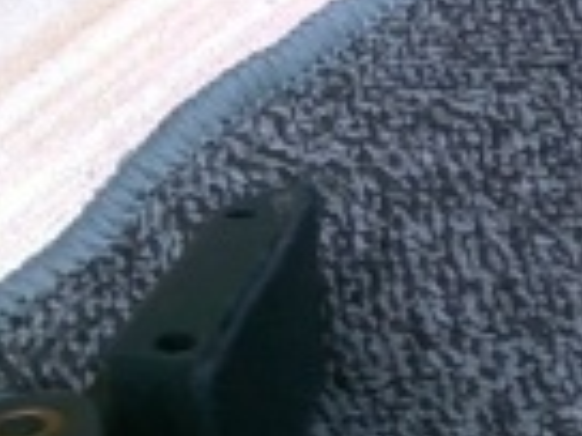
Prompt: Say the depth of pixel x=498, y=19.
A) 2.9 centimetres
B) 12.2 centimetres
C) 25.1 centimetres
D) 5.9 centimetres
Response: B

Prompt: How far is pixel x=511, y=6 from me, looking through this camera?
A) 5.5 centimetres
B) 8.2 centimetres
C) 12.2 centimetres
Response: C

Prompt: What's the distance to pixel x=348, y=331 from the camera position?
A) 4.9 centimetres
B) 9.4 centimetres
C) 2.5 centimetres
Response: B

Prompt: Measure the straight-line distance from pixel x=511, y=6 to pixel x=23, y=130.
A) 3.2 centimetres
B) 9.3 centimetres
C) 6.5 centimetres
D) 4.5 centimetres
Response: C

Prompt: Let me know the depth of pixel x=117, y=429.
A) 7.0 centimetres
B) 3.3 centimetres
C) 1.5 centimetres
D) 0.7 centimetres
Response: A

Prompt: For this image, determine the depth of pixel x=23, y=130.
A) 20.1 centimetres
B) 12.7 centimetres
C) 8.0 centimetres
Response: B

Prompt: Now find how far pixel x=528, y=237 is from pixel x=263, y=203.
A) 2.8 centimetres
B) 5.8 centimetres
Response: A

